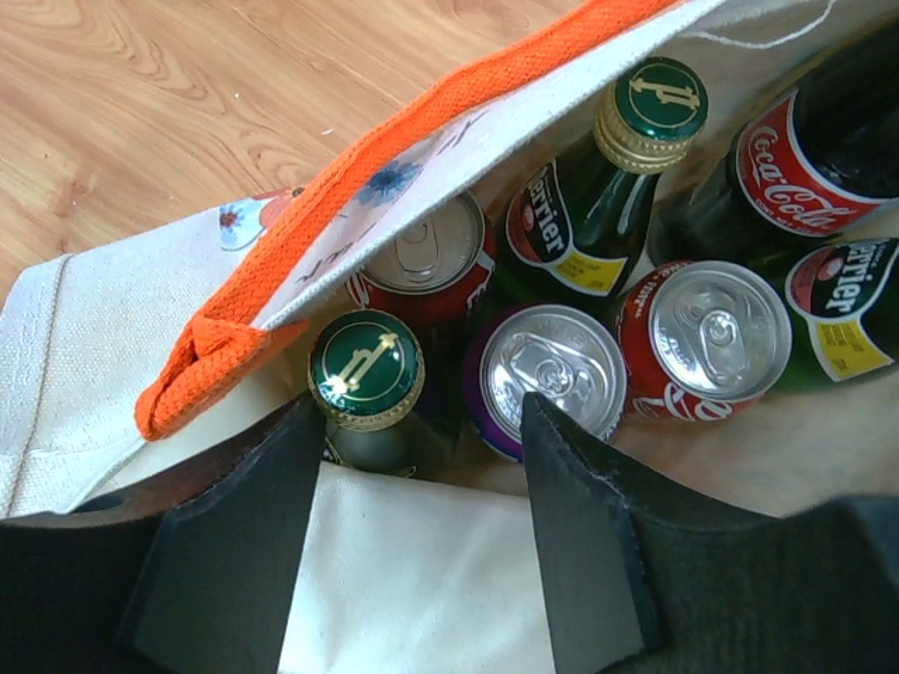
Suppose you tipped the photo onto its side so its top edge faced right. Which of the red can at [417, 253] or the gold-capped bottle at [365, 369] would sit nearer the right edge? the red can
A horizontal line sweeps down the photo from the top edge. Which of the gold-capped bottle at [365, 369] or the red can at [417, 253] does it touch first? the red can
If the gold-capped bottle at [365, 369] were picked up and set down right beside the purple can at [551, 368], would it have moved mostly away from the camera or toward the camera? away from the camera
If you set aside whichever of the purple can at [551, 368] and the gold-capped bottle at [365, 369] is farther from the camera, is the gold-capped bottle at [365, 369] what remains? yes
